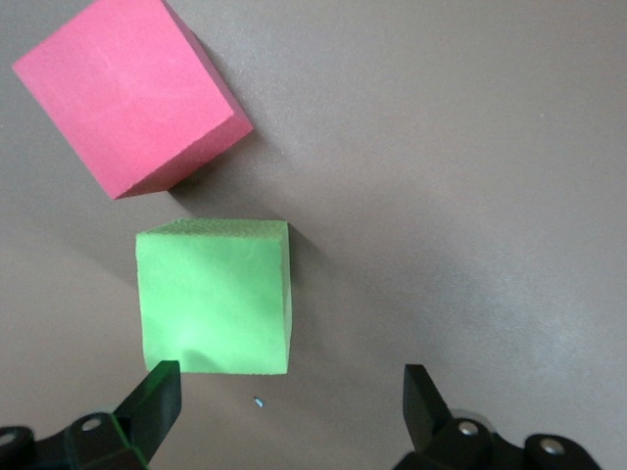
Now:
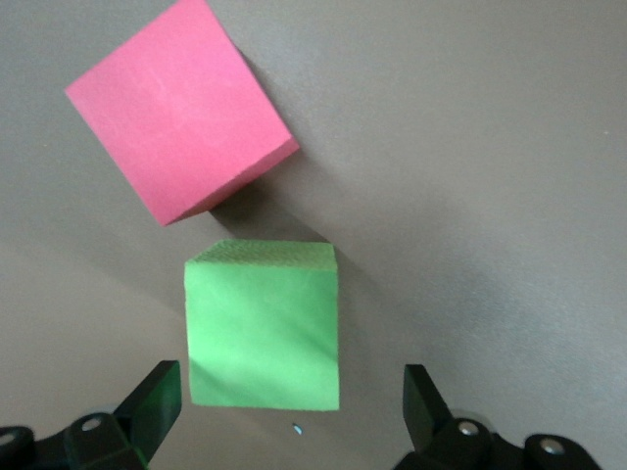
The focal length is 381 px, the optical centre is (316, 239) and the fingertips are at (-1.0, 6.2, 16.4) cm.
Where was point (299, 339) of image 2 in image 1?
[246, 306]
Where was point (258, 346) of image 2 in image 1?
[208, 313]
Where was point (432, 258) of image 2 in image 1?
[383, 234]
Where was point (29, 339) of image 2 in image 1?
out of view
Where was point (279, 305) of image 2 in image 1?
[227, 273]
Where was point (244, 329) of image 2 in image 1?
[194, 297]
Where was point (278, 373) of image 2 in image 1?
[228, 339]
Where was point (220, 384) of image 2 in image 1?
[173, 350]
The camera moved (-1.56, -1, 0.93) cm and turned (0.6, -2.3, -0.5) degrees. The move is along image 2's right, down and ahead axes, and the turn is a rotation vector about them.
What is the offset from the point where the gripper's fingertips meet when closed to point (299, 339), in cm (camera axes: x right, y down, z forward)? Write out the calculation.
Match in image 1: (246, 306)
Lens distortion: small
Without the rotation = (246, 306) rotated by (-0.6, 2.3, 0.5) degrees = (261, 309)
Parallax in x = 261 - 299 = -38 px
Pixels from centre = 261 - 316 = -55 px
Depth = (focal length * move right - pixels from centre * move ahead) / parallax = (381 * (-1.56) - (-55) * 0.93) / (-38) = (-594.36 - (-51.15)) / (-38) = -543.21 / (-38) = 14.3 cm
Right of the camera = (x - centre x) * depth / focal length = (299 - 316) * 14.3 / 381 = -0.6 cm
Down from the camera = (y - centre y) * depth / focal length = (339 - 239) * 14.3 / 381 = 3.8 cm
Offset = (right, down, depth) - fingertips = (-0.6, 3.8, 14.3) - (-1.0, 6.2, 16.4) = (0.4, -2.4, -2.1) cm
Would closing now pinch that exact spot? no
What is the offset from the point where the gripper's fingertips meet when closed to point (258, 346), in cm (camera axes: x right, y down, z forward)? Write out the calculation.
Match in image 1: (208, 313)
Lens distortion: small
Without the rotation = (208, 313) rotated by (-0.6, 2.3, 0.5) degrees = (223, 315)
Parallax in x = 223 - 258 = -35 px
Pixels from centre = 223 - 316 = -93 px
Depth = (focal length * move right - pixels from centre * move ahead) / parallax = (381 * (-1.56) - (-93) * 0.93) / (-35) = (-594.36 - (-86.49)) / (-35) = -507.87 / (-35) = 14.5 cm
Right of the camera = (x - centre x) * depth / focal length = (258 - 316) * 14.5 / 381 = -2.2 cm
Down from the camera = (y - centre y) * depth / focal length = (346 - 239) * 14.5 / 381 = 4.1 cm
Offset = (right, down, depth) - fingertips = (-2.2, 4.1, 14.5) - (-1.0, 6.2, 16.4) = (-1.2, -2.1, -1.9) cm
Would closing now pinch that exact spot? no
